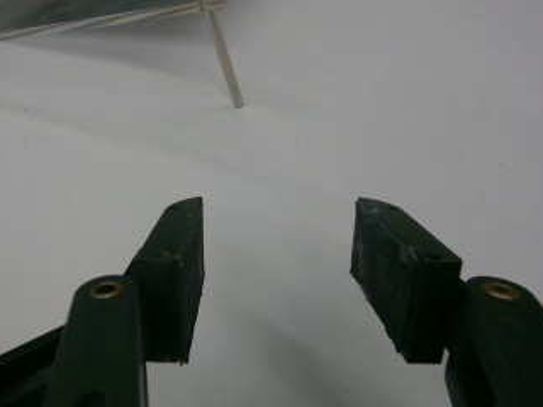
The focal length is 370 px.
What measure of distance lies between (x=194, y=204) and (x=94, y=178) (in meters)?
0.12

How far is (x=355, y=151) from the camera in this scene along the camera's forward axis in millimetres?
198

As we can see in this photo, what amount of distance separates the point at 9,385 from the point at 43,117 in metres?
0.21

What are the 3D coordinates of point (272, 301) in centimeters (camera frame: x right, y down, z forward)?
(0.0, 3.8, 14.4)

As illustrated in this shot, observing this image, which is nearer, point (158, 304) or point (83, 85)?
point (158, 304)

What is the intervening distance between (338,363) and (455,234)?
7.8cm

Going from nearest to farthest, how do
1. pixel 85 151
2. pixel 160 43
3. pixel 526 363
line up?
pixel 526 363
pixel 85 151
pixel 160 43

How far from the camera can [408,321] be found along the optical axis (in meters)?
0.07

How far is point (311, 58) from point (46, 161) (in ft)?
0.60

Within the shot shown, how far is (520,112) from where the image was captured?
0.21 meters

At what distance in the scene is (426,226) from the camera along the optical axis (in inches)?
6.50

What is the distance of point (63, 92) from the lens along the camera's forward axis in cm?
24.2

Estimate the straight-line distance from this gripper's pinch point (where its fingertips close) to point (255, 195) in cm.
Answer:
6.8

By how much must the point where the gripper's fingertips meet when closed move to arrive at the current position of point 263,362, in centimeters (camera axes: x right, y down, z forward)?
(-0.4, 4.9, 1.7)

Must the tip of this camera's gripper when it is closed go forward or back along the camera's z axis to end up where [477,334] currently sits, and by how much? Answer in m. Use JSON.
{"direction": "back", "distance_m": 0.050}

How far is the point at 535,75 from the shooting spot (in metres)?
0.24

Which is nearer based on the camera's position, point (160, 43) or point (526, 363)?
point (526, 363)

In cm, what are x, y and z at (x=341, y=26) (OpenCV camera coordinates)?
(5.4, -13.8, 28.9)

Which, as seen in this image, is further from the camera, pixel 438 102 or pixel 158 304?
pixel 438 102

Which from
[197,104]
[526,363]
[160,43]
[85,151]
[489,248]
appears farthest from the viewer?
[160,43]

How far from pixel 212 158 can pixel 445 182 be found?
0.12m

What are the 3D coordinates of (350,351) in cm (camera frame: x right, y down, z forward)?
(2.8, 5.2, 13.2)

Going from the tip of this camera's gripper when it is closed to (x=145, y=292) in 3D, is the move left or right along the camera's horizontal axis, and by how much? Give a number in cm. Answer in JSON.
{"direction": "left", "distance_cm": 2.7}

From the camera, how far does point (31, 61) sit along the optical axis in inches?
10.69

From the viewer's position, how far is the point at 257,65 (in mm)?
256

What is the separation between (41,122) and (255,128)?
0.14 meters

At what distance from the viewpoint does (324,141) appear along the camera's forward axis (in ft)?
0.67
